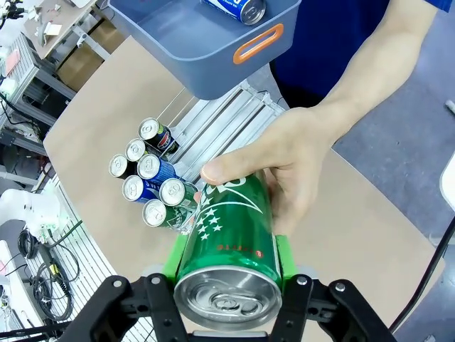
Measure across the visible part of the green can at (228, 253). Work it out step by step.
True size ≈ 4.5 cm
Edge pixels: (181, 261), (276, 247)
Apparent size = √((276 - 181)² + (261 - 247)²) = 96 px
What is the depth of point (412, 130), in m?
1.293
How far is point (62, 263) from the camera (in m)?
0.831
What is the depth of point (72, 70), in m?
1.569
